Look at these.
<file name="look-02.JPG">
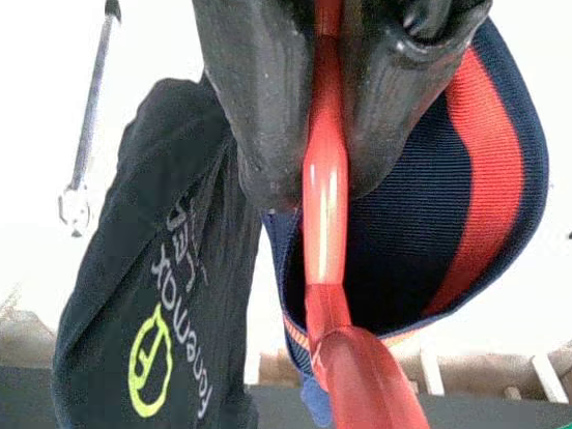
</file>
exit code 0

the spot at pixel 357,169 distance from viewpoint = 3 in.
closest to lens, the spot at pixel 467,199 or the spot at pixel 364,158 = The spot at pixel 364,158.
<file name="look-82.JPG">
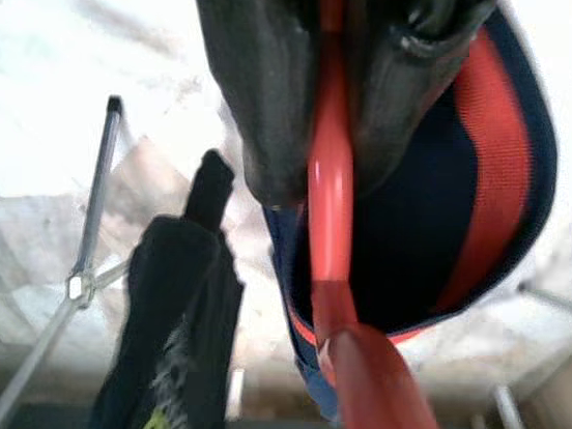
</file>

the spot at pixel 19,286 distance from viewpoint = 51 in.
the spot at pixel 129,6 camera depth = 29 in.
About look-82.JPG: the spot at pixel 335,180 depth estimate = 3 in.
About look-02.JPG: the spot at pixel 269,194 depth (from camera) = 3 in.
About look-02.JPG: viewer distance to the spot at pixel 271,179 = 3 in.
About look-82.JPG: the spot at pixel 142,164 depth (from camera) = 38 in.
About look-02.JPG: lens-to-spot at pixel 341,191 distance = 3 in.
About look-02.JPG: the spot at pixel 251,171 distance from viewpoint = 3 in.
